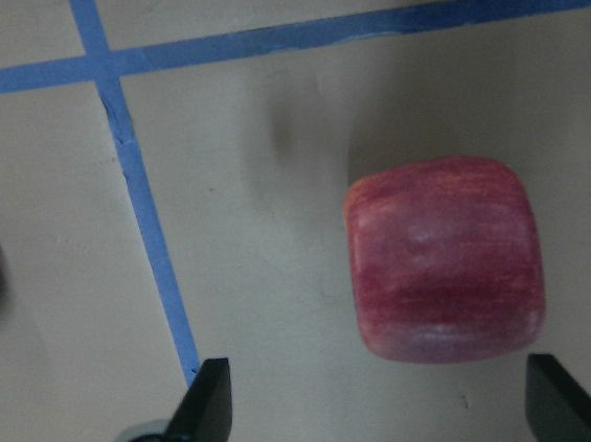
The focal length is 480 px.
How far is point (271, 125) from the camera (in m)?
0.207
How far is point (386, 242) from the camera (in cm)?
16.4
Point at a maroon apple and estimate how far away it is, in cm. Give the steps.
Position in the image: (445, 258)
Edges: (352, 272), (539, 249)
Size in pixels = √((539 - 352)² + (272 - 249)²) = 188 px
Actual size ≈ 6.5 cm
Distance = focal length · actual size / size in pixels = 480 · 6.5 / 188 = 16.6 cm
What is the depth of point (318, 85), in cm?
20.1
